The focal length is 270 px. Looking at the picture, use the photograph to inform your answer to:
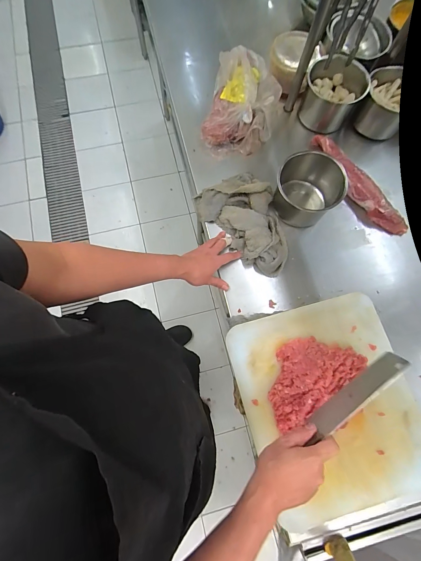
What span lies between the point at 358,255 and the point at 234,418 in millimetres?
984

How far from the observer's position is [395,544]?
0.748 metres

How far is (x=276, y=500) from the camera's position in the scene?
376mm

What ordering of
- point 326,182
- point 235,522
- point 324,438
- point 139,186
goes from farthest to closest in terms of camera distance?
1. point 139,186
2. point 326,182
3. point 324,438
4. point 235,522

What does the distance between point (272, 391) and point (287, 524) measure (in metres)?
0.233

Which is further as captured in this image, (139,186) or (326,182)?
(139,186)

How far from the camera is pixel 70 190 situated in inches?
65.78

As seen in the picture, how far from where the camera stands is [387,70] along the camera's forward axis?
2.420ft

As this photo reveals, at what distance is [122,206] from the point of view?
65.02 inches

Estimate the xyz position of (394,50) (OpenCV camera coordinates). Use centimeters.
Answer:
(48.5, -60.5, 72.0)

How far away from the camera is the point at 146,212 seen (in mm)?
1639

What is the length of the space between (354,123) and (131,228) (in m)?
1.217

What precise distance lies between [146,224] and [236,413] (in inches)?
44.57

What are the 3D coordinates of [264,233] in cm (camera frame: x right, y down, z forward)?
(12.6, -11.0, 63.8)

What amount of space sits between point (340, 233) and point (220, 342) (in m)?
0.884

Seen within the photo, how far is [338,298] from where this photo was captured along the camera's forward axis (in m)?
0.619

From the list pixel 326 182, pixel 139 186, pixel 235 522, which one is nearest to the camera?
pixel 235 522

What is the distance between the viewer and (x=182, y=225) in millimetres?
1628

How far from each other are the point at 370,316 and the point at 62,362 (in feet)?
2.050

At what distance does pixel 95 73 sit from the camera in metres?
1.888

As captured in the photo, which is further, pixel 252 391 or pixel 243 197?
pixel 243 197

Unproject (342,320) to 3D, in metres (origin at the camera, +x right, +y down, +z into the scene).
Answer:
(0.294, 0.088, 0.608)

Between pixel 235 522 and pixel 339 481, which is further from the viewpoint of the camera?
pixel 339 481
